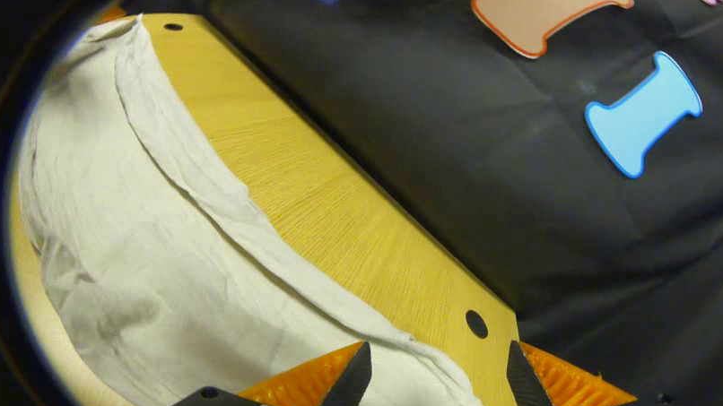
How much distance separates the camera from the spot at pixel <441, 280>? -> 43.1 cm
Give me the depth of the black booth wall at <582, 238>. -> 39.1 cm
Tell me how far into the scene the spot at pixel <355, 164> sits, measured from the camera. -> 51.6 cm
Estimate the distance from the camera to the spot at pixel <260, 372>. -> 15.9 cm
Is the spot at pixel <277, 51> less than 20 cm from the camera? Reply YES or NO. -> NO
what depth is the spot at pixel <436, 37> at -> 36.5 cm
